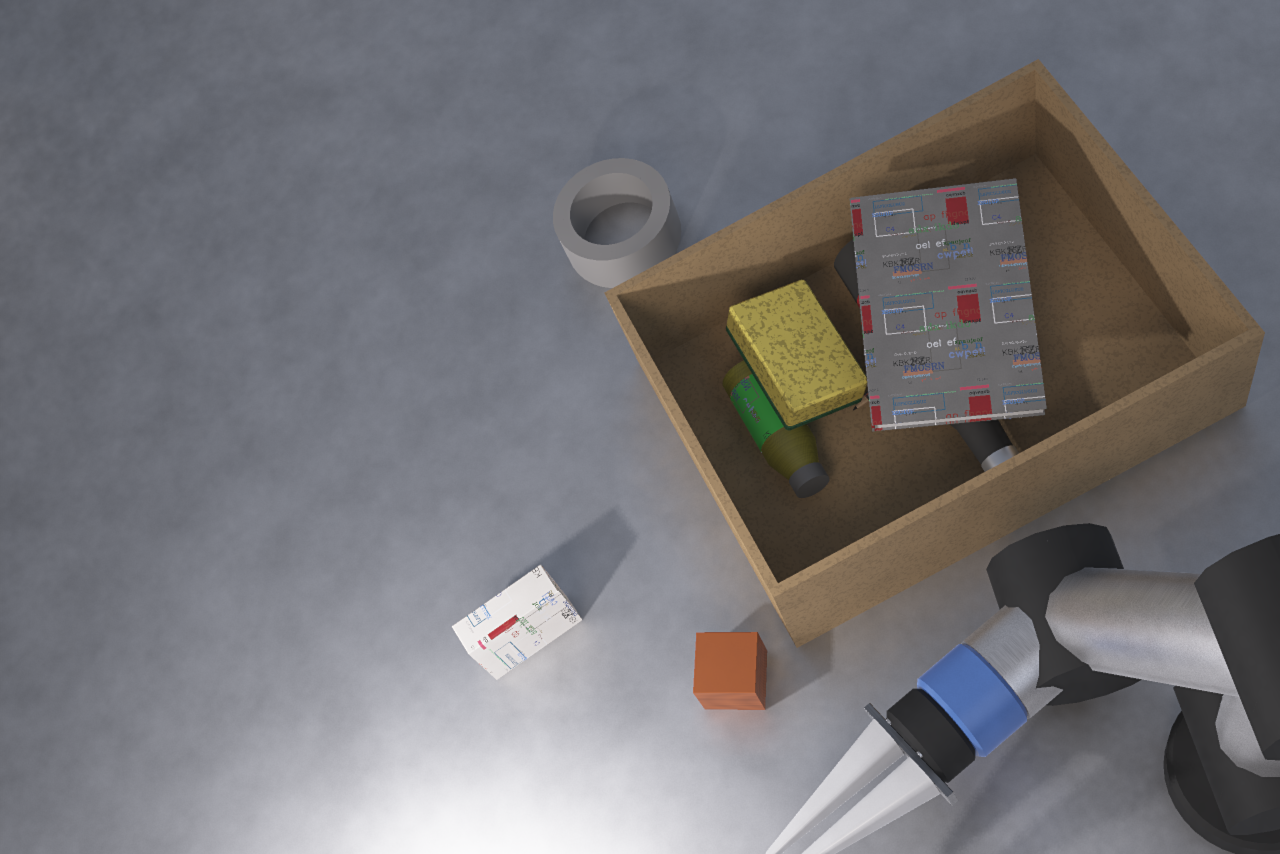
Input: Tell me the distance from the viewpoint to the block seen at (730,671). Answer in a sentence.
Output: The block seen at (730,671) sits 1.16 meters from the camera.
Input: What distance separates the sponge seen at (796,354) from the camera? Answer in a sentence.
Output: Measured from the camera, the sponge seen at (796,354) is 1.23 meters away.
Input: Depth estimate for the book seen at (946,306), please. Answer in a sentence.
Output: The camera sees the book seen at (946,306) at a depth of 1.19 meters.
